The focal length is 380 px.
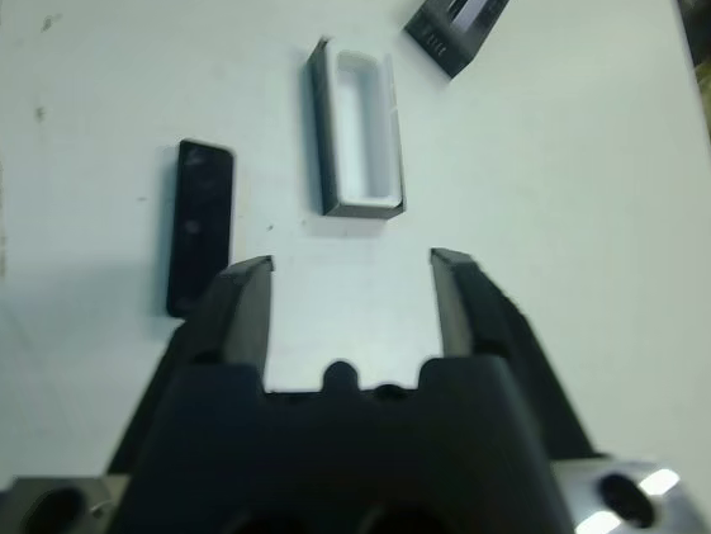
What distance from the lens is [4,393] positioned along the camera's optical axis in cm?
14.9

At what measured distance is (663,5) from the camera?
1.753 ft

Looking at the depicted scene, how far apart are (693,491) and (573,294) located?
0.27m

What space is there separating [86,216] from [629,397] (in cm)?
44.1

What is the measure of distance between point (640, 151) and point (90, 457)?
55.3 cm

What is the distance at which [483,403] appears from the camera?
55mm

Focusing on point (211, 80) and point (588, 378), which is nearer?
point (211, 80)

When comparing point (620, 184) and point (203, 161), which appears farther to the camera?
point (620, 184)

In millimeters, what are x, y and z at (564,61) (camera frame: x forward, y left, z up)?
(384, -210, 206)

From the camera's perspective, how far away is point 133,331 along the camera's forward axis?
6.88 inches

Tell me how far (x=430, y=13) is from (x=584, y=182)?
0.712 ft

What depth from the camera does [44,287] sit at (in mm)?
162

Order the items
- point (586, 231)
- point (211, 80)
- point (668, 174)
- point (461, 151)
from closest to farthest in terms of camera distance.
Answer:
point (211, 80) → point (461, 151) → point (586, 231) → point (668, 174)

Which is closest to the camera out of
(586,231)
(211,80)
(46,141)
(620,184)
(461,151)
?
(46,141)

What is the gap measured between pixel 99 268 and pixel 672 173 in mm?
583

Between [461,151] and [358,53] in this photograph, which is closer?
[358,53]

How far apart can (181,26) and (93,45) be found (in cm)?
4.7

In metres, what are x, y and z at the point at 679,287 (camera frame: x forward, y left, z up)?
(0.420, -0.363, -0.023)

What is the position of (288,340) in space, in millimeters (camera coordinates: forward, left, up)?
(209, 38, -41)

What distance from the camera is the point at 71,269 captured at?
0.17 metres

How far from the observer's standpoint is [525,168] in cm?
32.9

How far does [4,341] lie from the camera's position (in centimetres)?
15.2

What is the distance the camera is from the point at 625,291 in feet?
1.21
